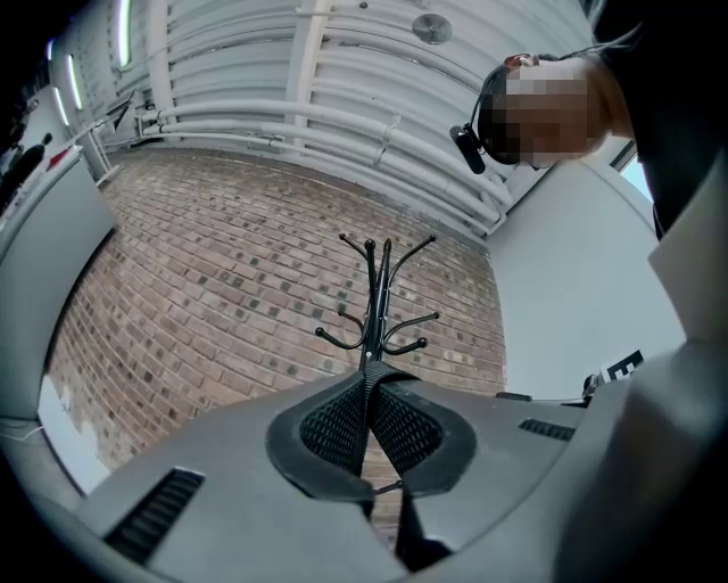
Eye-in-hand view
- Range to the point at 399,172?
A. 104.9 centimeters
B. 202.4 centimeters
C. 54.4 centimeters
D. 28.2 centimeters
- A. 104.9 centimeters
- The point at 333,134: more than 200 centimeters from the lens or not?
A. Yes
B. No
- B. No
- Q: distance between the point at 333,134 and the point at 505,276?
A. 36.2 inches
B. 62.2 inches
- B. 62.2 inches
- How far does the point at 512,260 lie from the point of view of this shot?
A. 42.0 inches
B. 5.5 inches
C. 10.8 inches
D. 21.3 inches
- A. 42.0 inches
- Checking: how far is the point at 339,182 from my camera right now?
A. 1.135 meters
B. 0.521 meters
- A. 1.135 meters
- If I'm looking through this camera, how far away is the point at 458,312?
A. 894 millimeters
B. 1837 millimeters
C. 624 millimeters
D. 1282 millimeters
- A. 894 millimeters
